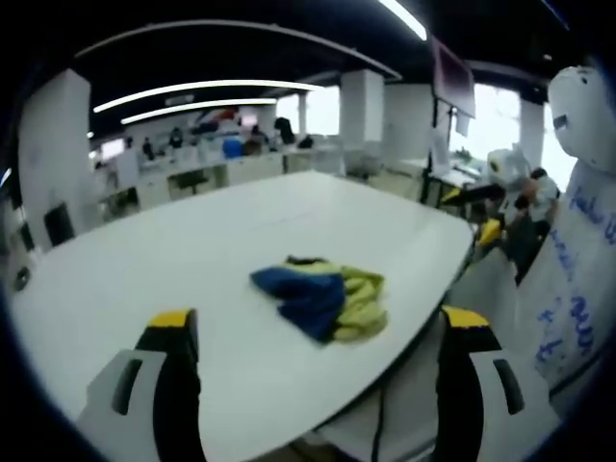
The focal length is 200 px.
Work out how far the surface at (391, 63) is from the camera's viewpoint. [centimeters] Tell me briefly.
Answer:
About 317 centimeters.
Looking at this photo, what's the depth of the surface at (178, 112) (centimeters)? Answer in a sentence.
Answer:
The depth is 466 centimeters.
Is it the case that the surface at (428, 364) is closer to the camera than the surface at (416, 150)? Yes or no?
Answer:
yes
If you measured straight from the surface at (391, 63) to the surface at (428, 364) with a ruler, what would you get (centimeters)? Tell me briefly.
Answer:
Approximately 499 centimeters.
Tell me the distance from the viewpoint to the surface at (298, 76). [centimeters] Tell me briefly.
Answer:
Looks like 448 centimeters.
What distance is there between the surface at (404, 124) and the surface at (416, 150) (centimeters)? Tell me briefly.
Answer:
About 72 centimeters.
